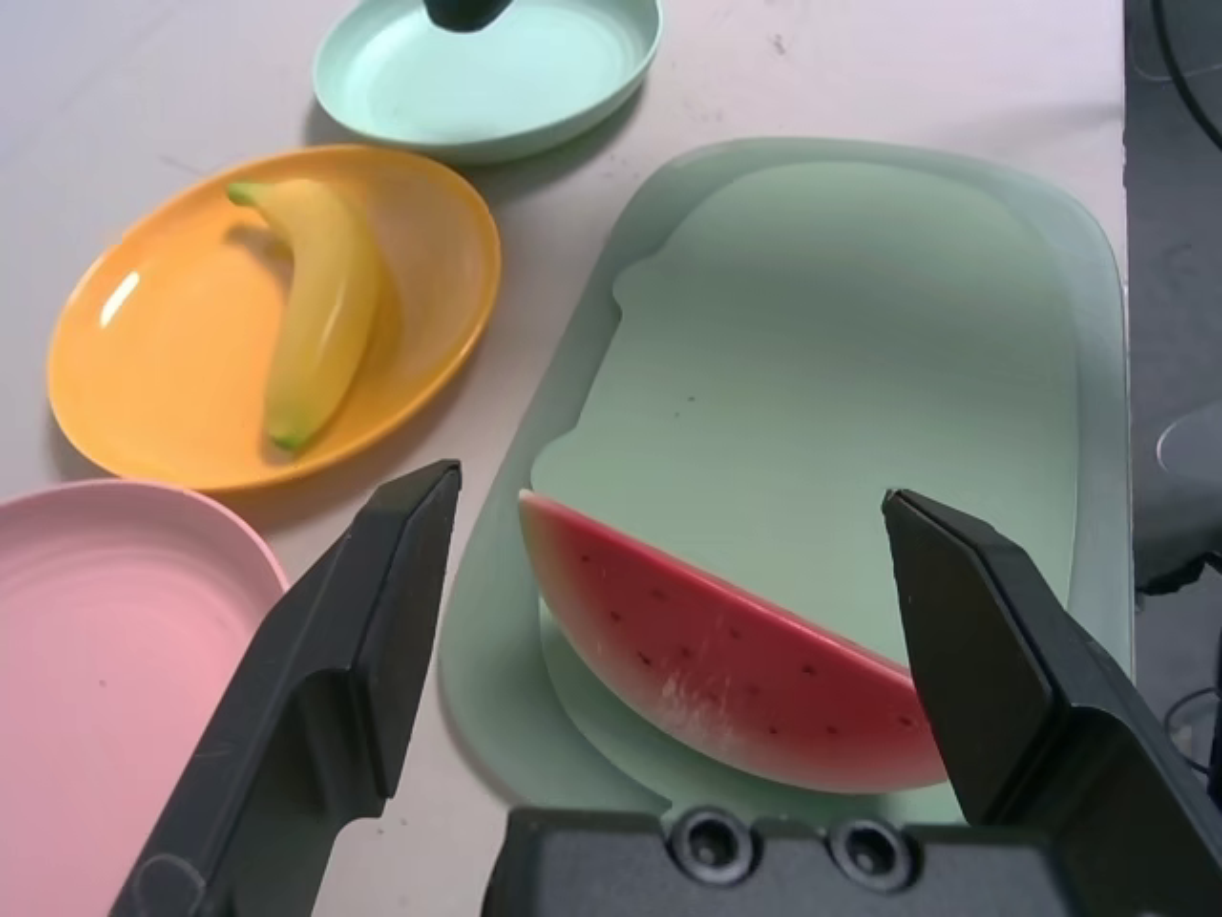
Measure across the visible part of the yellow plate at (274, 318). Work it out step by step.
Real span ≈ 20.4 cm
Endpoints: (62, 425), (487, 212)
Span in the image = √((487 − 62)² + (425 − 212)²) = 475 px
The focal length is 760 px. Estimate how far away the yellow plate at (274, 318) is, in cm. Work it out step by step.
Distance from the camera = focal length × real span ÷ span in the image = 760 × 20.4 ÷ 475 = 32.6 cm
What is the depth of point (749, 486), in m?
0.28
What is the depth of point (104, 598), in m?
0.29
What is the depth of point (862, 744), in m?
0.18
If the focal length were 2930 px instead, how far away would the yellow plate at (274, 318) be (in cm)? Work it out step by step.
Distance from the camera = focal length × real span ÷ span in the image = 2930 × 20.4 ÷ 475 = 125.8 cm
